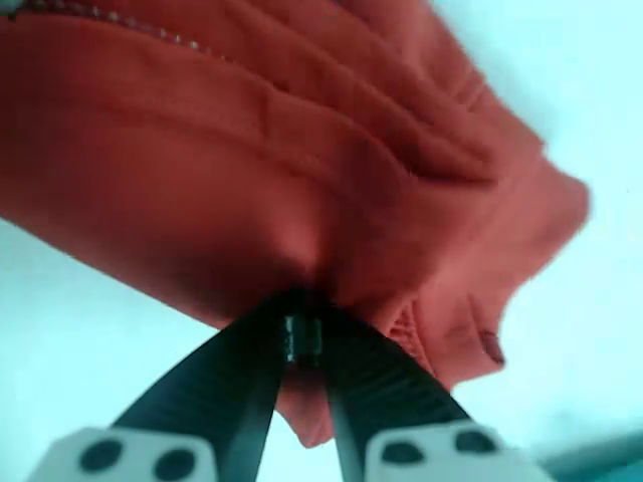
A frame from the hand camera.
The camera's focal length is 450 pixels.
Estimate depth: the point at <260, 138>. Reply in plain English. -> It's 11.4 centimetres away.
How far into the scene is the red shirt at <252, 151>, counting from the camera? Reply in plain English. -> Looks like 11.6 centimetres.
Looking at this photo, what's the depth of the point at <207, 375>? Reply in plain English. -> Somewhere near 9.5 centimetres.
